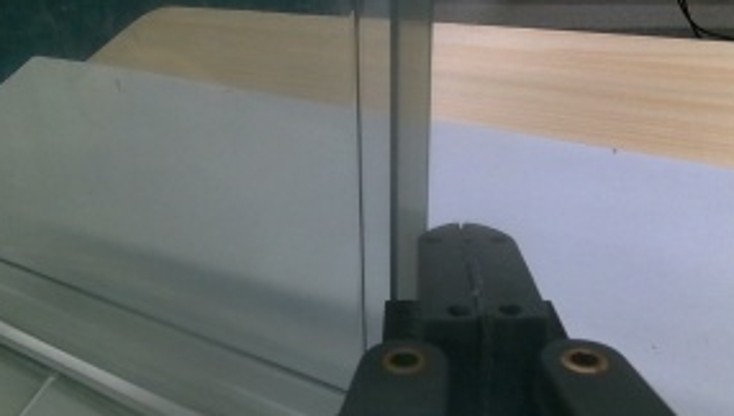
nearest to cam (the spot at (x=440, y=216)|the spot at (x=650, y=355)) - The spot at (x=650, y=355)
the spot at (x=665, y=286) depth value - 160 mm
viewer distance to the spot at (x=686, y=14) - 1273 mm
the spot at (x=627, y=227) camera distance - 177 mm
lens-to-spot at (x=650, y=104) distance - 239 mm
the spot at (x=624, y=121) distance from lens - 237 mm
